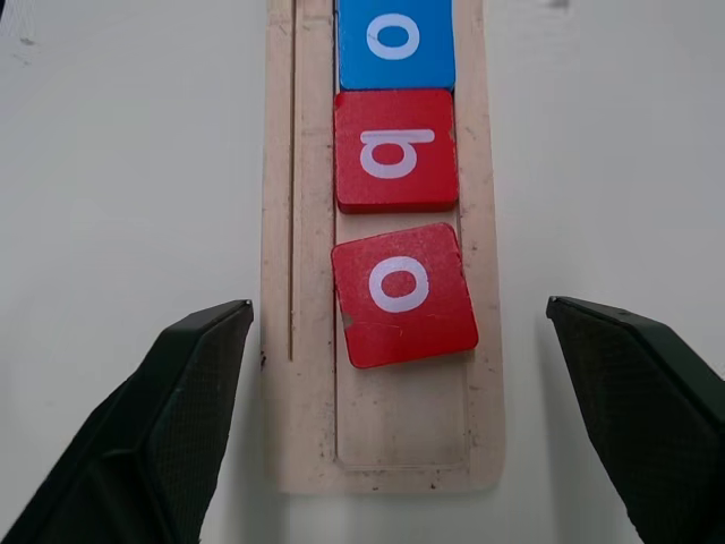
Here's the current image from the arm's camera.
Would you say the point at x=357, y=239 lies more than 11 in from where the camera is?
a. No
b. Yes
a.

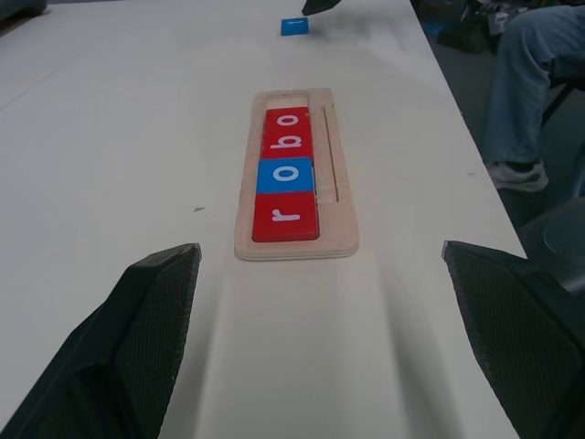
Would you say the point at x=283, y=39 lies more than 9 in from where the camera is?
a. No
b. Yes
b.

